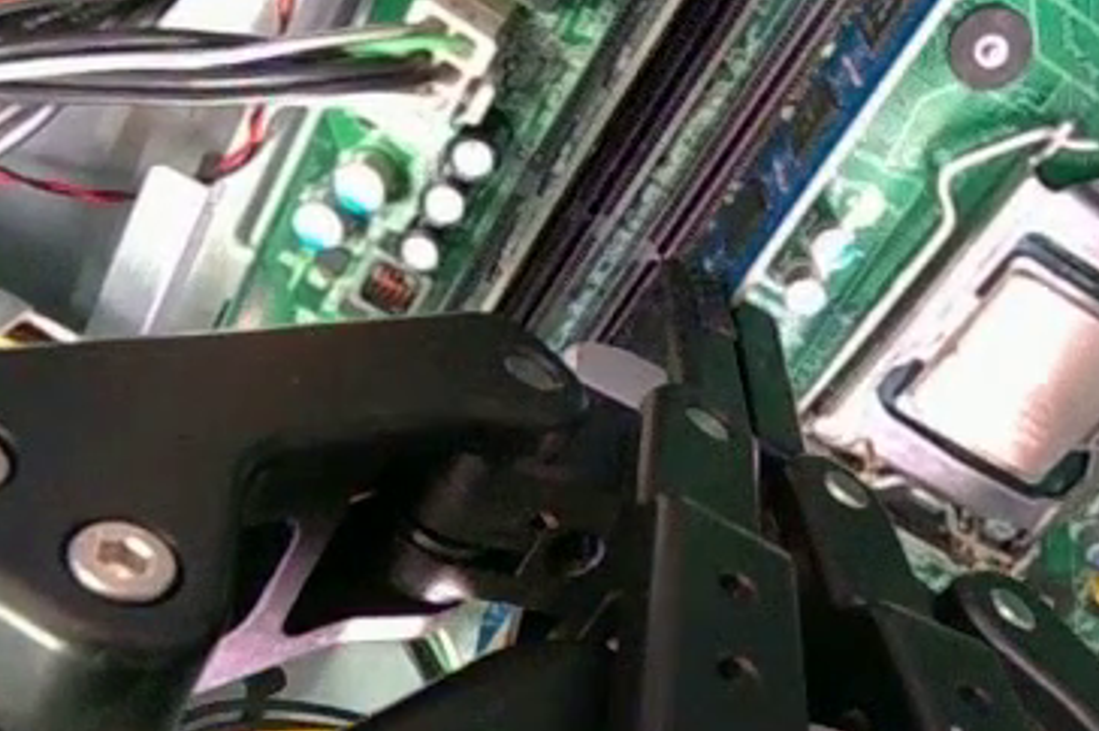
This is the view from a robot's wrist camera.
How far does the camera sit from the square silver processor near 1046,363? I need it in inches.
7.6
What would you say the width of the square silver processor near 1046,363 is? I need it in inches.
1.3
